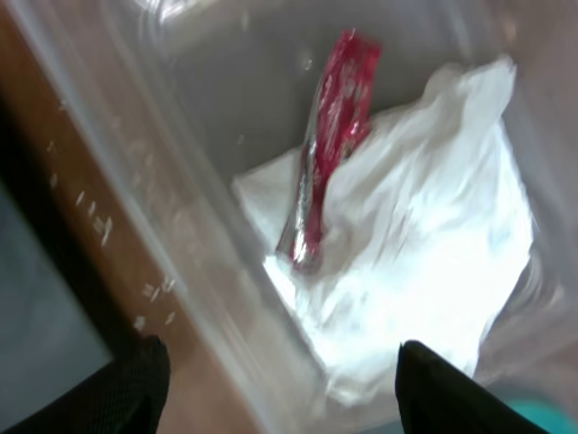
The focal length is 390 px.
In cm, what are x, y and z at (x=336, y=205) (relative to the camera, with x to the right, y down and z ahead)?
(2.5, -0.6, 21.1)

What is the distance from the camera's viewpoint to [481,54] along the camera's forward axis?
22.3 centimetres

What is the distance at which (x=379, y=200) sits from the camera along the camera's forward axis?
0.200 metres

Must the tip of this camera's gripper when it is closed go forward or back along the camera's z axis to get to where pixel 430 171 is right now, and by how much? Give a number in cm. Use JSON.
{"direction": "forward", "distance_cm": 9.6}

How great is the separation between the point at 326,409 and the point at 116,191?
20.4 centimetres

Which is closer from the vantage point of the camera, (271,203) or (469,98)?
(469,98)

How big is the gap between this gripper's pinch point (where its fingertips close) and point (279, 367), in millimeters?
186

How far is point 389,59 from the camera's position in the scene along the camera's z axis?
0.224 m

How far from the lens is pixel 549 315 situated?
0.818ft

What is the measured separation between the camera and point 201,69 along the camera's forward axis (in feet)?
0.747

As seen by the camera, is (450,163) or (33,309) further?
(33,309)

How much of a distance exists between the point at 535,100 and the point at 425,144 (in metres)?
0.092

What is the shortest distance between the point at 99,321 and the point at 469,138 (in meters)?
0.238

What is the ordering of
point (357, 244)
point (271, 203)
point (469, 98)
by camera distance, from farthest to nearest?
1. point (271, 203)
2. point (357, 244)
3. point (469, 98)

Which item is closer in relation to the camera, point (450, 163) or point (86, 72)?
point (450, 163)

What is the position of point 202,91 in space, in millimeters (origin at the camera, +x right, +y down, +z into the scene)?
(-51, -74, 230)

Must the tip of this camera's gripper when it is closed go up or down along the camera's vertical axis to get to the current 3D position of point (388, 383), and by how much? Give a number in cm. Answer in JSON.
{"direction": "down", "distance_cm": 7.3}

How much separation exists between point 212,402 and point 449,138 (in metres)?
0.230

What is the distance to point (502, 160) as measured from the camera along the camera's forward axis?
216 millimetres

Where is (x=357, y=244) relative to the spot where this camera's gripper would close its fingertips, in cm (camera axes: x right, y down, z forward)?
(3.7, -2.0, 10.8)

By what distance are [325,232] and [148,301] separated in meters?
0.132

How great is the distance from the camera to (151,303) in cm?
26.1

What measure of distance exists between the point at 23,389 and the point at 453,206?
0.309 metres

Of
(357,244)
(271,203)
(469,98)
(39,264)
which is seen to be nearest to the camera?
(469,98)

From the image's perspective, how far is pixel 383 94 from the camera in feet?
0.748

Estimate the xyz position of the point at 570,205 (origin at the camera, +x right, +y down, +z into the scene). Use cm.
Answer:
(17.4, -0.7, 24.1)

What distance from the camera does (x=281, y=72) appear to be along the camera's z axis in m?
0.225
